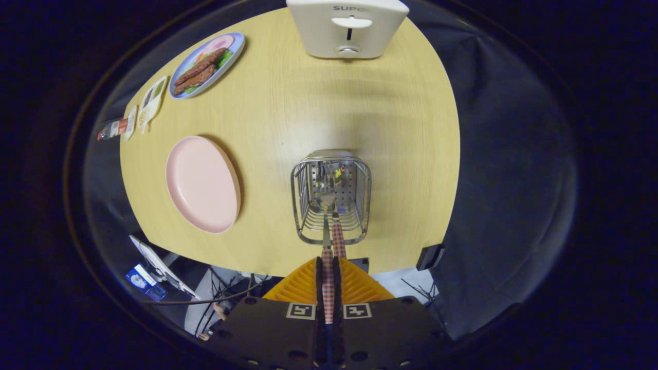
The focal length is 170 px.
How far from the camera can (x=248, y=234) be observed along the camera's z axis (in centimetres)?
28.8

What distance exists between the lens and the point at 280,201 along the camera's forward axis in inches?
10.58

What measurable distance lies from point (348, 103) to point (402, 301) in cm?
27.5

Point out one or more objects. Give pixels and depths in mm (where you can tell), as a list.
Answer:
- counter [390,128]: 235 mm
- pink plate [203,184]: 252 mm
- white appliance [347,25]
- checked cutlery handle [328,280]
- wire holder [331,198]

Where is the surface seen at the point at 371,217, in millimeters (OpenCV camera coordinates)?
(65, 56, 274)

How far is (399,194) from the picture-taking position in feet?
0.865

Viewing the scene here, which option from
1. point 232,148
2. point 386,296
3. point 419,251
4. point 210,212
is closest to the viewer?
point 386,296

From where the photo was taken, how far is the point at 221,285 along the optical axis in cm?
129.3

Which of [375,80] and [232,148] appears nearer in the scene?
[375,80]

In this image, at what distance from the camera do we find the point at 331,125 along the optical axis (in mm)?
235

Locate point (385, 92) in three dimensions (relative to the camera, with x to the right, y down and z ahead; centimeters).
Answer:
(8.4, -18.0, 21.6)

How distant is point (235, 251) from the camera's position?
0.303m

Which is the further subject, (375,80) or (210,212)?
(210,212)

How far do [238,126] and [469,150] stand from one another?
0.693m

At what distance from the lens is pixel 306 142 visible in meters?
0.242

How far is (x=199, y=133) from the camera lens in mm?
226

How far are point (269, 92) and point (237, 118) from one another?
0.244ft

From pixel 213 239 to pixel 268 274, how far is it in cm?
16.4
